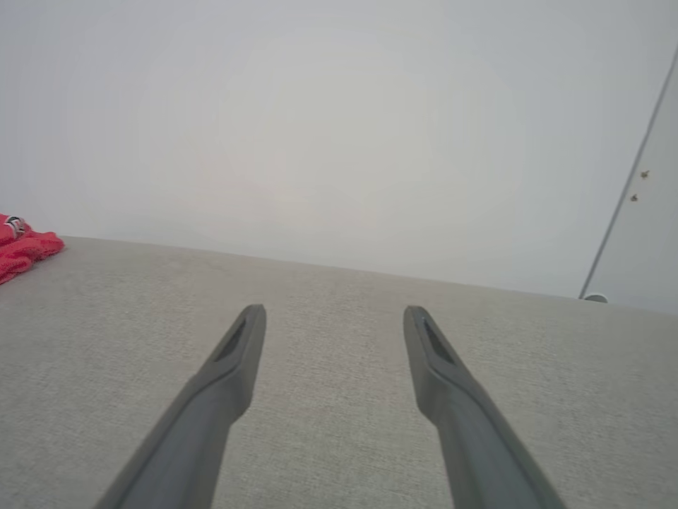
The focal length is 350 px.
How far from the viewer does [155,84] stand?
1.764ft

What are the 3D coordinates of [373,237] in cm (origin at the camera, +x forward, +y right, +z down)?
(59.4, 5.9, -2.9)

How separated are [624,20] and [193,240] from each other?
0.724 m

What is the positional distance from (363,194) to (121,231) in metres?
0.477

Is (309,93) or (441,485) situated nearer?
(441,485)

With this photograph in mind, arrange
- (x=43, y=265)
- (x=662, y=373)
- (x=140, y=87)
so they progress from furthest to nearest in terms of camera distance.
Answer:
(x=140, y=87)
(x=43, y=265)
(x=662, y=373)

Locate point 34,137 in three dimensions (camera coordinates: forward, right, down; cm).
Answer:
(60.3, -55.1, -21.2)

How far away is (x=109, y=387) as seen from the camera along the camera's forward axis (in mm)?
252

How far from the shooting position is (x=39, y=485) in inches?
7.59

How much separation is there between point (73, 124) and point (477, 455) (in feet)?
2.489

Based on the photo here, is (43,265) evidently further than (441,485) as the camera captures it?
Yes

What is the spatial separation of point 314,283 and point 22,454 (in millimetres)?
274

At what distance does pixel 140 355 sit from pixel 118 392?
1.46 inches

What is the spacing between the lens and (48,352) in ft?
0.924

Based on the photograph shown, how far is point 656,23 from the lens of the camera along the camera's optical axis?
16.73 inches

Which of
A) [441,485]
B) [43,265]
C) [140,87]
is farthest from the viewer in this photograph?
[140,87]

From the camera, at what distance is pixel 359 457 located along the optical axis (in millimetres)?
215

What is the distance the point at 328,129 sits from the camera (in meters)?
0.530

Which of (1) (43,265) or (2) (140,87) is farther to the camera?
(2) (140,87)

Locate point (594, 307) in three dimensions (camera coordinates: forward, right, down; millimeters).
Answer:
(403, 292, 60)

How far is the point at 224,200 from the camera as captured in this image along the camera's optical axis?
60.8cm

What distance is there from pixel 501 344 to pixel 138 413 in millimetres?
298

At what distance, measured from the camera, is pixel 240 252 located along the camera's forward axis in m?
0.646
